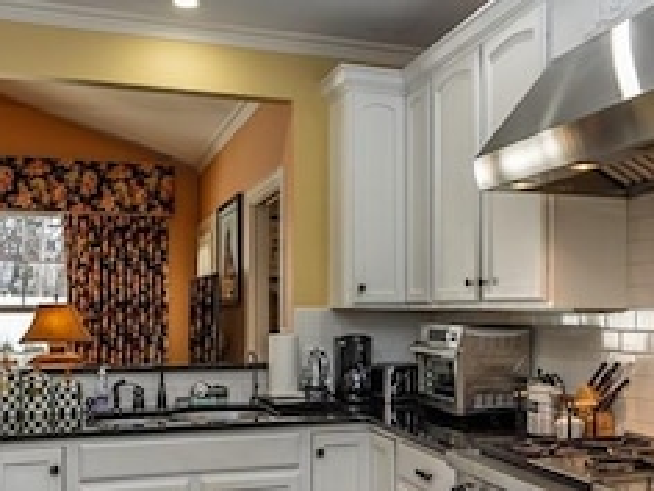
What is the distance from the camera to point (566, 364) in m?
3.15

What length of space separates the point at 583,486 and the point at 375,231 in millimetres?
1971

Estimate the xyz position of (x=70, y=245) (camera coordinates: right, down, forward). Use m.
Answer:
(-2.12, 0.02, 6.85)

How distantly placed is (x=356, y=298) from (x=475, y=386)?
814mm

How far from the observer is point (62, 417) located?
129 inches

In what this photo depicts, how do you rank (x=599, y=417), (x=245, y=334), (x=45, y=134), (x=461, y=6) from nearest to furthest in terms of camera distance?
(x=599, y=417) < (x=461, y=6) < (x=245, y=334) < (x=45, y=134)

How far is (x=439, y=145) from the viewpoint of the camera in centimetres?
345

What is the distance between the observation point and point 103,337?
689 centimetres

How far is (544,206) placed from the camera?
2.73 m

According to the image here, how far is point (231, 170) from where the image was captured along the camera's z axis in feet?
19.6

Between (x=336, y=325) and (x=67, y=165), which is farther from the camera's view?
(x=67, y=165)

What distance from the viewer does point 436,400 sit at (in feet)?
11.1

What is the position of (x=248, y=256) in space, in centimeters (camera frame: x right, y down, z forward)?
(-52, 9, 550)

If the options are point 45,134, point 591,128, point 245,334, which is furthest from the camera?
point 45,134

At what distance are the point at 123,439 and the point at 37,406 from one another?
0.39 metres

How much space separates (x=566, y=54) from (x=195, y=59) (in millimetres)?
2002

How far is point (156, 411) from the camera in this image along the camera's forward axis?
12.2 ft

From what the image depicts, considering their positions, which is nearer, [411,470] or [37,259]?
[411,470]

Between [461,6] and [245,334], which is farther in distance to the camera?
[245,334]

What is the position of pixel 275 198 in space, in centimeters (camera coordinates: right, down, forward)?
(-30, -26, 489)

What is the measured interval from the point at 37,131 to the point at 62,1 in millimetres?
3300

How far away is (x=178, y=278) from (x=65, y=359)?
154 centimetres

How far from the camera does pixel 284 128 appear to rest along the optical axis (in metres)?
4.49
